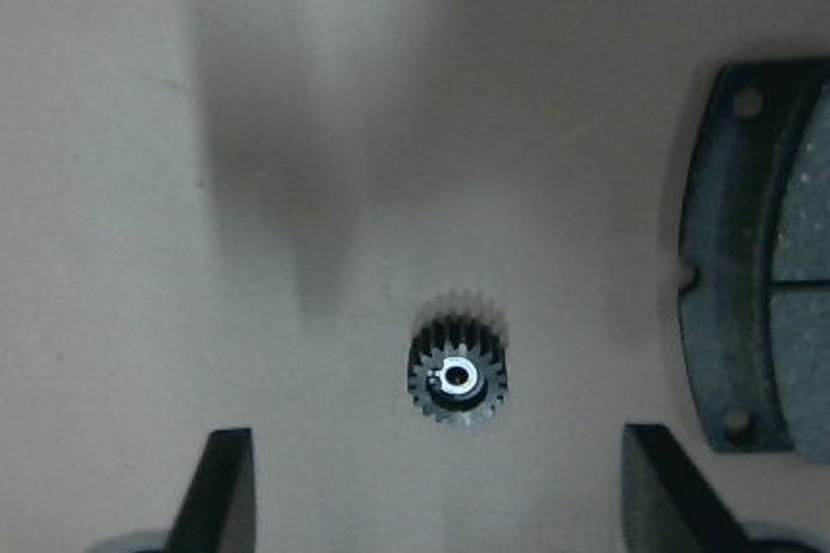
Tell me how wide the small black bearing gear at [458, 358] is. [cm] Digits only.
2.2

